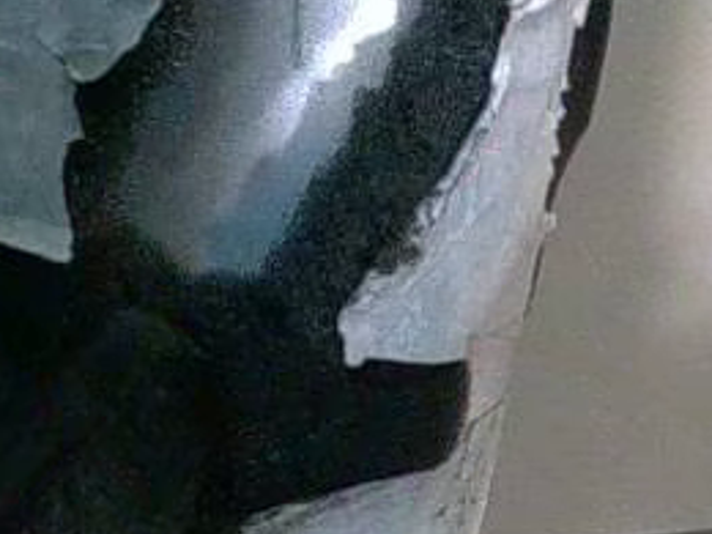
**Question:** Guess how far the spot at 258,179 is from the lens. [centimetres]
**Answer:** About 9.9 cm

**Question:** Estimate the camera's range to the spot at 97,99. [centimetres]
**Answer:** About 9.6 cm

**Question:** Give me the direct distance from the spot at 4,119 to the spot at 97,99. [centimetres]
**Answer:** About 0.8 cm

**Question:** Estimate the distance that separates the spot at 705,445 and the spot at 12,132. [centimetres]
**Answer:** About 40.8 cm

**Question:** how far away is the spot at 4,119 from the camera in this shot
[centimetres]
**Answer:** About 9.5 cm

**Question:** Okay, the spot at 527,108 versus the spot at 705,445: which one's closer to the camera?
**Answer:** The spot at 527,108

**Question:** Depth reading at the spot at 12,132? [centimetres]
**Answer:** About 9.6 cm

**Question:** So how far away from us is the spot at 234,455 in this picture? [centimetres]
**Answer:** About 10.4 cm

